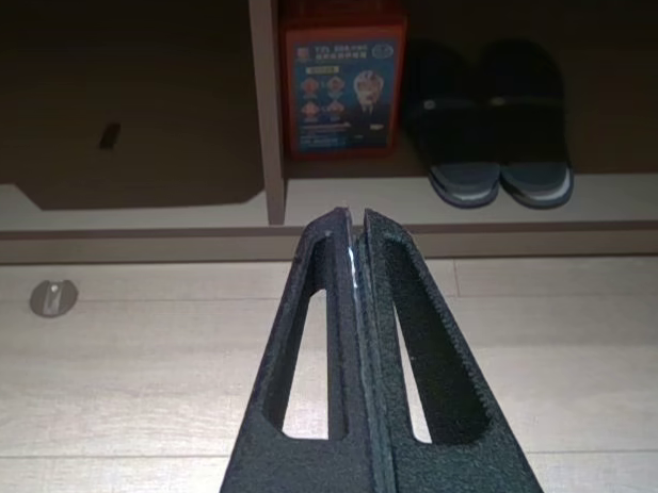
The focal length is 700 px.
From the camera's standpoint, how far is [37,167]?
0.87 m

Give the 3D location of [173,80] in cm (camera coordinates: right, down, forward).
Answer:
(-21.7, -23.0, 96.1)

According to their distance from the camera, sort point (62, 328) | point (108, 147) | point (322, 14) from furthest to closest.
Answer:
point (108, 147)
point (62, 328)
point (322, 14)

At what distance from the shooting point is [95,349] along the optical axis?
80.8 centimetres

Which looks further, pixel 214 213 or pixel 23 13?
pixel 23 13

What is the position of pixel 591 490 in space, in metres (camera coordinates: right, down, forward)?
(0.269, 0.252, 0.727)

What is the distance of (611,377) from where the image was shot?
80.2 centimetres

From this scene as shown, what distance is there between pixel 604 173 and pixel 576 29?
267 millimetres

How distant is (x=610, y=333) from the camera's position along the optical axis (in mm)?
835

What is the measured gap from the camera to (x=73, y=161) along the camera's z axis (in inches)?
34.65

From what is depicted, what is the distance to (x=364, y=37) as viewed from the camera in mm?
754

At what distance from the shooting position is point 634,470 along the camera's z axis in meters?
0.74

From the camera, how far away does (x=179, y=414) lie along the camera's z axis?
0.76 metres

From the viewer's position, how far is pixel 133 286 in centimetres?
85.7

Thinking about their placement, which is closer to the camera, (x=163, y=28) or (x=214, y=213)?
(x=214, y=213)

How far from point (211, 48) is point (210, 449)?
1.861 ft

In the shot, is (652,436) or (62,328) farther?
(62,328)

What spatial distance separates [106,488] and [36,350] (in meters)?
0.20

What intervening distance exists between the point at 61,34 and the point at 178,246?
0.41 metres

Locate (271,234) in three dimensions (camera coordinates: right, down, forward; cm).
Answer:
(-7.1, -1.4, 84.0)

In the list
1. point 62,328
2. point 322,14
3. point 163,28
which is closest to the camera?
point 322,14

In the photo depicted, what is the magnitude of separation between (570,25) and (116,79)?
2.144 ft

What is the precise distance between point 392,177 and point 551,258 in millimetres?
226
